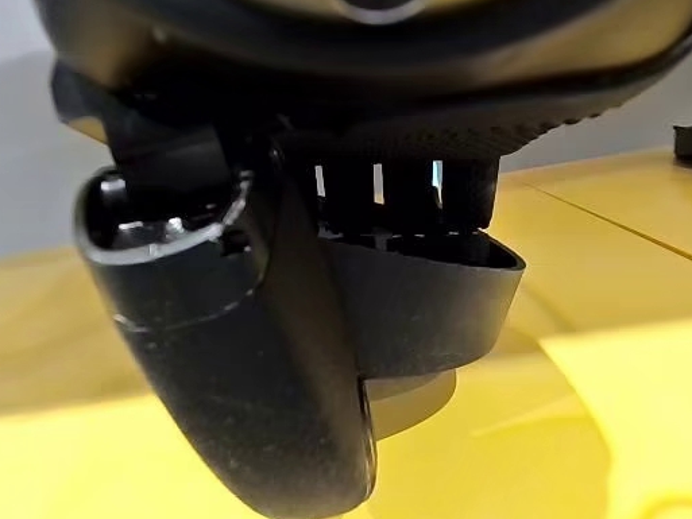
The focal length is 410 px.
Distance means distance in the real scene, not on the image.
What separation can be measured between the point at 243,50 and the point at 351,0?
13 mm

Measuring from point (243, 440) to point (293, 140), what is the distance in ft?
0.156

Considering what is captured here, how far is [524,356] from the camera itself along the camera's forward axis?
0.140m

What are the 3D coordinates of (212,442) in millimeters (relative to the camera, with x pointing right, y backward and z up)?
(-21, -65, -29)

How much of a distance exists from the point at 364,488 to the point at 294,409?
2.7 centimetres

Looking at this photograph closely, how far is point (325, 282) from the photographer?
6.7 cm

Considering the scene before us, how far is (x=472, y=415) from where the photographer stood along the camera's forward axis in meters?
0.120

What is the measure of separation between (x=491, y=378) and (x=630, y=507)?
4.7cm

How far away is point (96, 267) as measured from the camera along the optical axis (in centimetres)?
5.4

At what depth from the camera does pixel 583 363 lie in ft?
0.431

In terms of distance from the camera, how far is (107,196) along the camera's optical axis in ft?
0.194

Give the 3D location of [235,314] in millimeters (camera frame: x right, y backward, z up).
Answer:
(-15, -55, -7)

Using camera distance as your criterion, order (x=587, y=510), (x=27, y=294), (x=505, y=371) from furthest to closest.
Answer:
1. (x=27, y=294)
2. (x=505, y=371)
3. (x=587, y=510)

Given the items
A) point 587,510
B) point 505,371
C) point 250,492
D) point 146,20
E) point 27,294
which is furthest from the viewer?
point 27,294

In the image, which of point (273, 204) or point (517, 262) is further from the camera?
point (517, 262)

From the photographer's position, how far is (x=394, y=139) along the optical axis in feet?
0.214

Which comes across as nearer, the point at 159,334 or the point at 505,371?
the point at 159,334

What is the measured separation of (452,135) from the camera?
6.5 cm

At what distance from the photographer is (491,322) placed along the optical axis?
0.322 feet

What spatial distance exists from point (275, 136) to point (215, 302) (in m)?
0.026

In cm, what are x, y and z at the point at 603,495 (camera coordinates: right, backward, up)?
(6.5, -10.1, -6.0)

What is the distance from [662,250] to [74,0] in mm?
246
